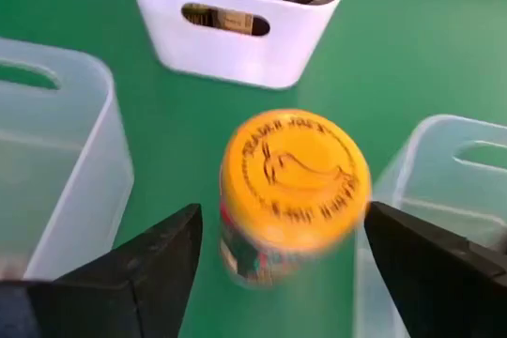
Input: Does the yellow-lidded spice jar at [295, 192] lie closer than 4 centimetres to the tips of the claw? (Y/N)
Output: Y
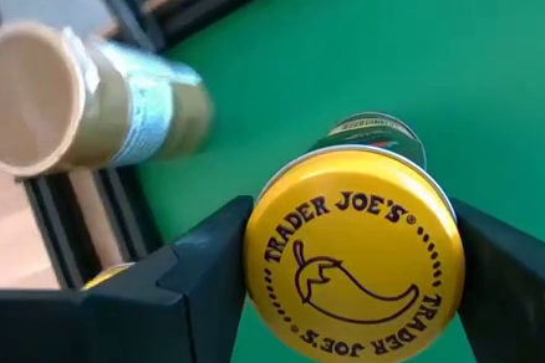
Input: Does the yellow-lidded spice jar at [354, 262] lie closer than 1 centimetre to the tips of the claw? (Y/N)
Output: N
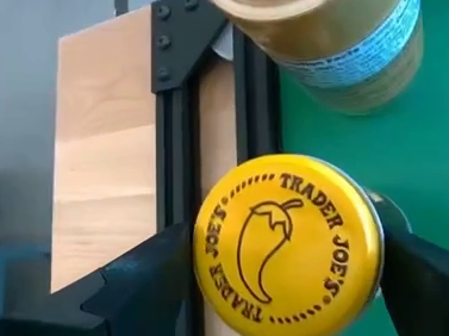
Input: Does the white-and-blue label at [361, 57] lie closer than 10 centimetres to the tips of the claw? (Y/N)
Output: Y
